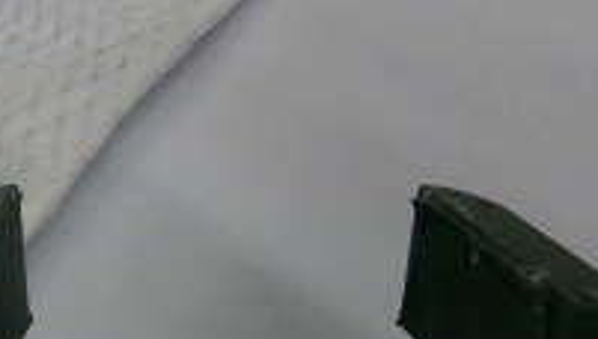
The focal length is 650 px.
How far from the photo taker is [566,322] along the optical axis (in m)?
0.075

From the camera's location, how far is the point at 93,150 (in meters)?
0.149

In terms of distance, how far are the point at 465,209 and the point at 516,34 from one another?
10.0cm

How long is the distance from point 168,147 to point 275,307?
47 mm

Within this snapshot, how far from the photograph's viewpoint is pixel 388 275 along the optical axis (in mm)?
145

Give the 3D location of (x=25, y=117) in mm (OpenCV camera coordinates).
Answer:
(-67, -13, 151)

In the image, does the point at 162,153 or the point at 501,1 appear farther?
the point at 501,1

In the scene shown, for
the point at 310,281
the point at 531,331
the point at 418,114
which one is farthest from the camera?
the point at 418,114

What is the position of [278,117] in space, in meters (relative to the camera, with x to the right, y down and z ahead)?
(-0.006, -0.013, 0.163)

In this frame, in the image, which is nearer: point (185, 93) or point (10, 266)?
point (10, 266)

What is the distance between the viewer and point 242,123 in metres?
0.161

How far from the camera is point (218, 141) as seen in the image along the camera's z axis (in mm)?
158

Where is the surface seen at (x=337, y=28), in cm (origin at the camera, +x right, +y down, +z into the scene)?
(0.9, -3.7, 17.7)

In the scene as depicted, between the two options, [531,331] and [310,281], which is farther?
[310,281]

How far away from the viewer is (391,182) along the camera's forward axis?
15.7 cm

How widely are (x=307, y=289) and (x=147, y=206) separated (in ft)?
0.135

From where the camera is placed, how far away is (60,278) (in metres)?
0.135

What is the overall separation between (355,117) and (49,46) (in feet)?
0.266

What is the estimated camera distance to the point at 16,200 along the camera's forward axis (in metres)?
0.091

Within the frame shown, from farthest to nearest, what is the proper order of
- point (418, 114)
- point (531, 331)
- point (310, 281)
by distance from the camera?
point (418, 114)
point (310, 281)
point (531, 331)

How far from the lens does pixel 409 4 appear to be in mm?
183

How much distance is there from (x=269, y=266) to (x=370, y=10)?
3.06 inches
